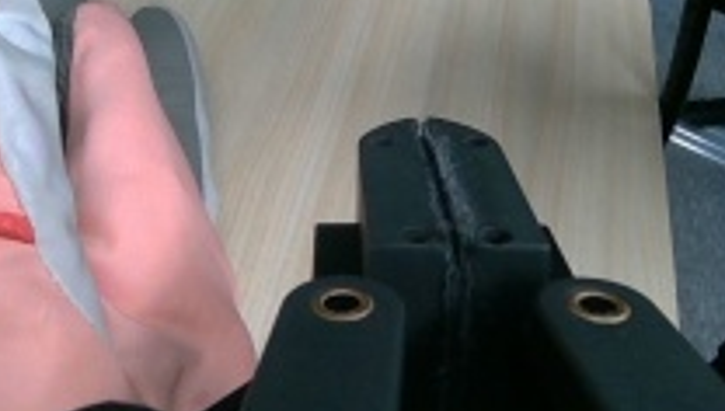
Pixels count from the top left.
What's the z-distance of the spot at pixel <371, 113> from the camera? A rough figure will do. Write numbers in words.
Twenty-seven centimetres.
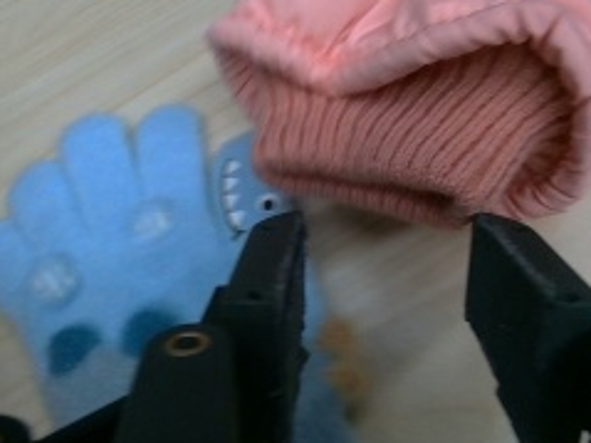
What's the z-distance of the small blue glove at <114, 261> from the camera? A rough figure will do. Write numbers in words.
Fifteen centimetres.
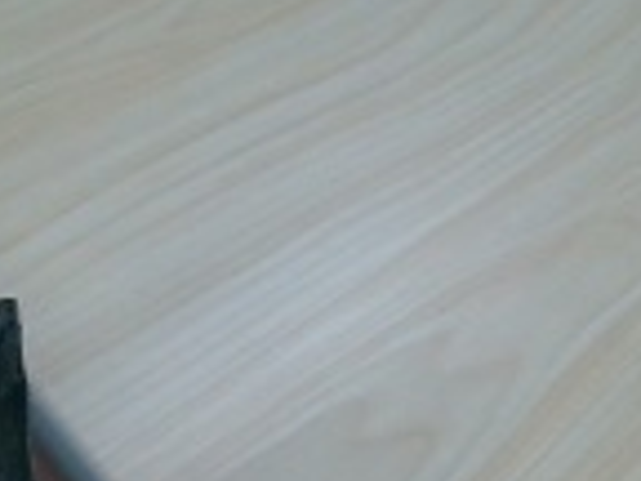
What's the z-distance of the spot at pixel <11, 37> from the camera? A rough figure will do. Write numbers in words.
Thirty-six centimetres.
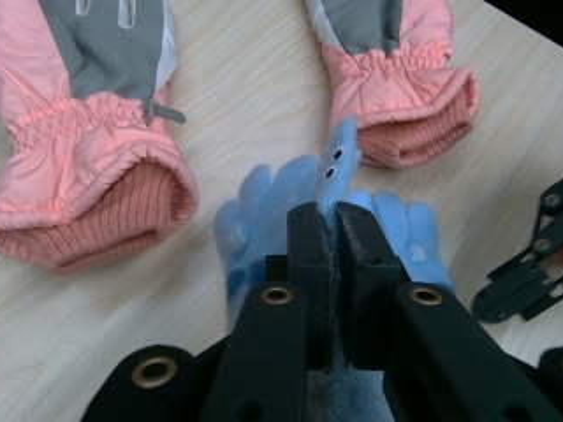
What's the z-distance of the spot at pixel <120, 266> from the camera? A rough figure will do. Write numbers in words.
Twenty centimetres.
